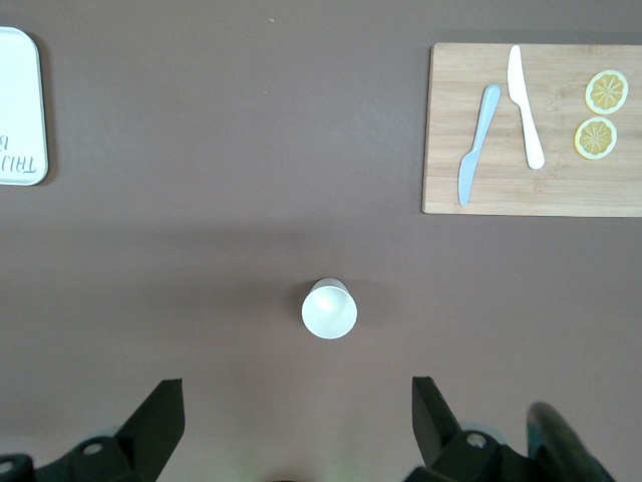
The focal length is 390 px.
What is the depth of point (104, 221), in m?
0.601
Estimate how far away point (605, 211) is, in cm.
58.0
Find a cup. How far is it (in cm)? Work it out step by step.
Pixel: (328, 311)
Edges: (310, 291), (349, 330)
Size in the image = √((349 − 310)² + (330 − 291)²) = 55 px
Physical size ≈ 7.6 cm
Distance from the camera = focal length × physical size ÷ size in the image = 390 × 7.6 ÷ 55 = 53.9 cm
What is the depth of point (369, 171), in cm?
58.2
